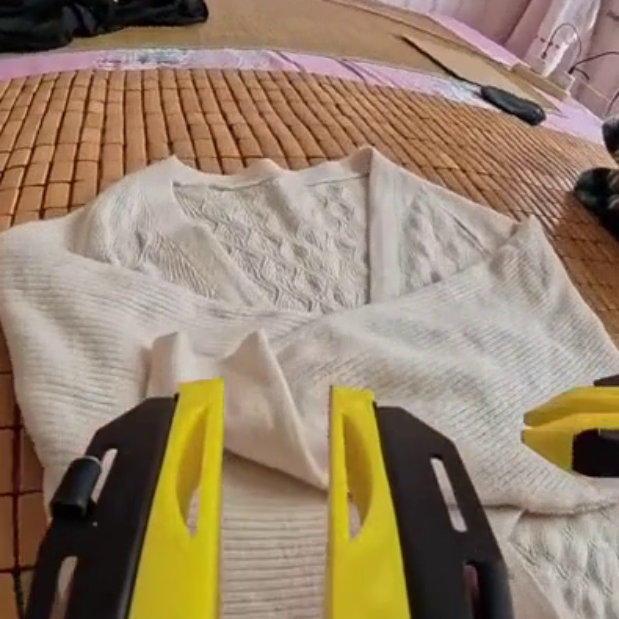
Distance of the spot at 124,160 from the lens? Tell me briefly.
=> 417 mm or so.
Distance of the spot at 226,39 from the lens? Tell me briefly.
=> 773 mm or so.
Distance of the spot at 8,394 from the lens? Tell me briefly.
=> 224 mm or so.
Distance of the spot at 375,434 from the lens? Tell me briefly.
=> 100 mm or so.
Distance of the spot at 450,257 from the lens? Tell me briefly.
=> 419 mm or so.
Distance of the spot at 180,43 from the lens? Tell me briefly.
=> 720 mm or so.
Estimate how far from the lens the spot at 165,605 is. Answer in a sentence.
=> I'd estimate 57 mm.
